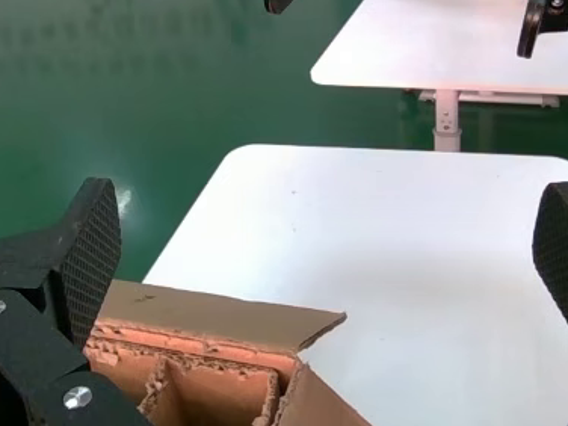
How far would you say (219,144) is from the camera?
270.5cm

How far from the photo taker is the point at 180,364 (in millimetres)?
438

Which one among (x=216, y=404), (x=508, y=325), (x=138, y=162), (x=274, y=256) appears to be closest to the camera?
(x=216, y=404)

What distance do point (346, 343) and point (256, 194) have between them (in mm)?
362

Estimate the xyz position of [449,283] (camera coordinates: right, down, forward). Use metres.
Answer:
(0.209, 0.088, 0.838)

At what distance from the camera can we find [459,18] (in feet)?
5.35

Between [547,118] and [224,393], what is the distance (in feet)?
7.35

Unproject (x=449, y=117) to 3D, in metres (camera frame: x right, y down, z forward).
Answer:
(0.382, -0.223, 1.502)

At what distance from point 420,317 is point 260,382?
418 millimetres

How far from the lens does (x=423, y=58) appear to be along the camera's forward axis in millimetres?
1472

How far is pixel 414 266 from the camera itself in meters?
0.87

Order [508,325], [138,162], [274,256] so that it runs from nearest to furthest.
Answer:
[508,325] < [274,256] < [138,162]

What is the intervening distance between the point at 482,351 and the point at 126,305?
0.42 metres

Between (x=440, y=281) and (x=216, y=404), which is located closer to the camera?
(x=216, y=404)

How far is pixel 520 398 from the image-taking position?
0.68 m

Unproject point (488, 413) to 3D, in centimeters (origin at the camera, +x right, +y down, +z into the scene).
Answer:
(20.6, 20.1, 67.3)

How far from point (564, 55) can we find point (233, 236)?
86.5 cm

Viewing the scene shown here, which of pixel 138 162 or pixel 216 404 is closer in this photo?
pixel 216 404

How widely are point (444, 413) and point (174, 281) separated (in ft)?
1.35

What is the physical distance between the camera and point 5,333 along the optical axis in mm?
102

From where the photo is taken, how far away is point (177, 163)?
2601 millimetres

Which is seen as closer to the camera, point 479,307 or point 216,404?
point 216,404

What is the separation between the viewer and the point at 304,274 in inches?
35.36
